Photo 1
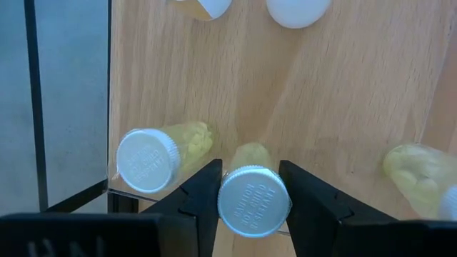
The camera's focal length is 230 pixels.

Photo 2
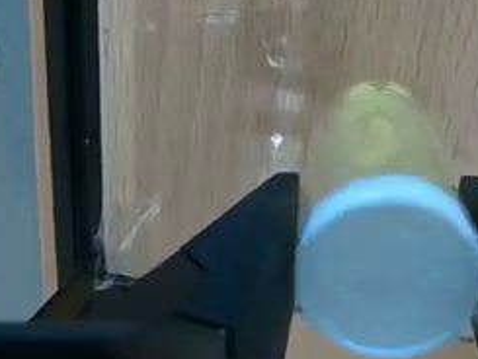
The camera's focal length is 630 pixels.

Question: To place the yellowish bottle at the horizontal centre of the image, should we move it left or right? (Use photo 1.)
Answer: right

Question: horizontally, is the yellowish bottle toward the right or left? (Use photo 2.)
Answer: right

